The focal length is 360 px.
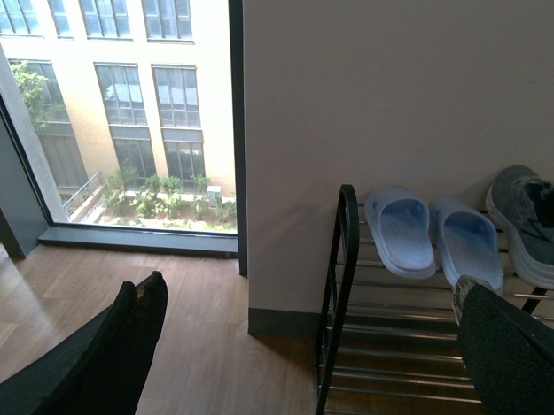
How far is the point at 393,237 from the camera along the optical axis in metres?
0.543

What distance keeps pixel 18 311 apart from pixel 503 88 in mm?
1364

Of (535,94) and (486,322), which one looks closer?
(486,322)

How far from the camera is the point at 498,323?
0.080m

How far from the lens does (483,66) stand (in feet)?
1.641

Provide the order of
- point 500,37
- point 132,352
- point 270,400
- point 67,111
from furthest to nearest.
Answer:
point 67,111
point 270,400
point 500,37
point 132,352

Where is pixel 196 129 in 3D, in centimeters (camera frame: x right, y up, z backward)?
(-24.0, 23.2, -105.3)

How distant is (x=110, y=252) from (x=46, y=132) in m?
0.464

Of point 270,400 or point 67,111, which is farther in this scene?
point 67,111

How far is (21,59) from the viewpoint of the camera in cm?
100.1

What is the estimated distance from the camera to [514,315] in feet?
0.261

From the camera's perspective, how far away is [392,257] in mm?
516

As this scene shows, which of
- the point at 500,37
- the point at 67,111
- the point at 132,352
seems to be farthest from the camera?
the point at 67,111

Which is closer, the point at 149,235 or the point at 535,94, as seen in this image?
the point at 535,94

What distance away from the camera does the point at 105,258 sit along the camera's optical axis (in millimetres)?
1277

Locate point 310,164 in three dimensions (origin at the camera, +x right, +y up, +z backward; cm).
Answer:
(5.8, 7.4, -60.8)

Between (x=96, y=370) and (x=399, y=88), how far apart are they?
546 millimetres

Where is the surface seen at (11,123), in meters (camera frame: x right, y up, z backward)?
(-0.867, 0.276, -1.145)

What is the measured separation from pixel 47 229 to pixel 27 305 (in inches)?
14.46

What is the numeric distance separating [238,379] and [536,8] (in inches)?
35.97

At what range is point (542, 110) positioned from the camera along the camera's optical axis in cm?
52.4

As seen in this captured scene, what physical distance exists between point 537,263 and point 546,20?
0.322 meters

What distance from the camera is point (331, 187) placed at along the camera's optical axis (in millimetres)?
627
